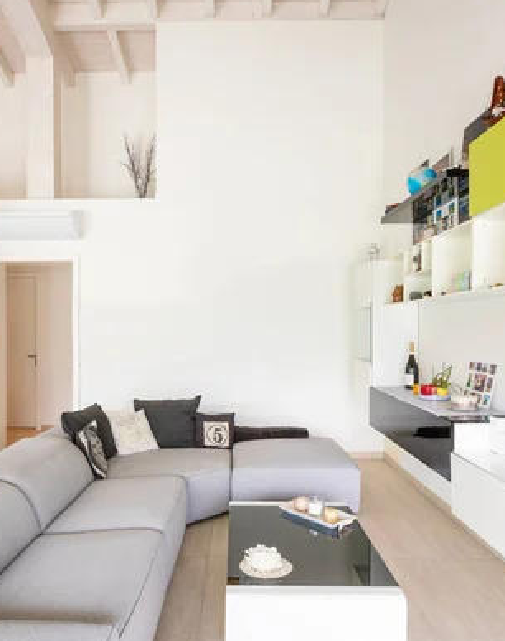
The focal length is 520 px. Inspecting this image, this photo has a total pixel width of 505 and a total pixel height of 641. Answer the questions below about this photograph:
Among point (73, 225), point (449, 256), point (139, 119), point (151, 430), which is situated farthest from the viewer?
point (139, 119)

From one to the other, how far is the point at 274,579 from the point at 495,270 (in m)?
1.86

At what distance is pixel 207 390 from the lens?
198 inches

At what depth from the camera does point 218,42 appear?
504cm

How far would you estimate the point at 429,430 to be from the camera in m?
2.98

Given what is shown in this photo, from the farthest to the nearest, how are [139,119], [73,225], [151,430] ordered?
1. [139,119]
2. [73,225]
3. [151,430]

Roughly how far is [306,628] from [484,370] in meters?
1.91

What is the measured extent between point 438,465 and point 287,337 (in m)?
2.36

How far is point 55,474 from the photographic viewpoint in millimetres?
2522

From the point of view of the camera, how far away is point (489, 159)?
2.50 metres

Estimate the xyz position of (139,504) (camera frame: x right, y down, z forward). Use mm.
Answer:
(-537, 872, 2458)

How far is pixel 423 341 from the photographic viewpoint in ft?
13.5

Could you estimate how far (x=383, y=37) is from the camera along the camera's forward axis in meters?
5.05

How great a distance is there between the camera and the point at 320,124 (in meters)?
5.07

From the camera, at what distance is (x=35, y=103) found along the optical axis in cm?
513

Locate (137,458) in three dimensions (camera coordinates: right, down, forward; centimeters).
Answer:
(-77, 93, 349)

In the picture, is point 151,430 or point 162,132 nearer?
point 151,430

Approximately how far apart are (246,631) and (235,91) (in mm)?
4646

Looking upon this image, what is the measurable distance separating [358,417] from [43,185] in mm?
3842

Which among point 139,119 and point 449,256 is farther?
point 139,119

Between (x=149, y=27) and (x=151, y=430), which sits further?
(x=149, y=27)

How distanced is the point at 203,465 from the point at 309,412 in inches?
75.7

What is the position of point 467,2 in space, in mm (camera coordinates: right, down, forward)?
(1383, -2042, 3322)
